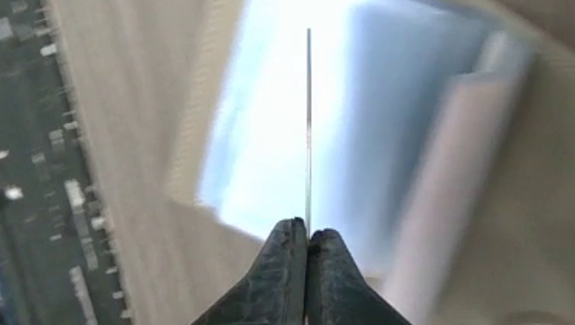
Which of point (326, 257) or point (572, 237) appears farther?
point (572, 237)

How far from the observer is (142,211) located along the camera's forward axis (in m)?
0.258

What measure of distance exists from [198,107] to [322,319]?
0.150 metres

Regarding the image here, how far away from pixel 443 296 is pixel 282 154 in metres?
0.075

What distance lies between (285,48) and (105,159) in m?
0.089

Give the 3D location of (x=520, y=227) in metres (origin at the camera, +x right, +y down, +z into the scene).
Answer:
(0.075, 0.021, 0.211)

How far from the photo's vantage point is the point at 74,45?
0.236 m

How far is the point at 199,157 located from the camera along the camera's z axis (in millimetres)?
240

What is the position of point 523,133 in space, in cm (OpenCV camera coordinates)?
(7.2, -0.9, 19.9)

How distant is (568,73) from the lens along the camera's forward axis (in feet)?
0.619

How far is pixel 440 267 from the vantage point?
0.223 metres

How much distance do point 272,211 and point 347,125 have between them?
1.76 inches

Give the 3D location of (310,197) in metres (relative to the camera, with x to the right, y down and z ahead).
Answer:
(0.008, 0.012, 0.223)

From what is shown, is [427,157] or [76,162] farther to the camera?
[76,162]

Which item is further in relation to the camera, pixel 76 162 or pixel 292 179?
pixel 76 162

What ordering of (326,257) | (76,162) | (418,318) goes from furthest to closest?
1. (76,162)
2. (418,318)
3. (326,257)

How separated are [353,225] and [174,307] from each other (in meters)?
0.093

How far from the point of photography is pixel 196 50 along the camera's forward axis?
0.222m

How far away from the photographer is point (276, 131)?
21.8 centimetres

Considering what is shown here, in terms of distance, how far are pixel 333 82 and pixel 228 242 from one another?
0.082 m

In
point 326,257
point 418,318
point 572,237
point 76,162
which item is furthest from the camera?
point 76,162

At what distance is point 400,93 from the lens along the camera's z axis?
19.9 cm

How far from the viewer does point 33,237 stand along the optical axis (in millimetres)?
280
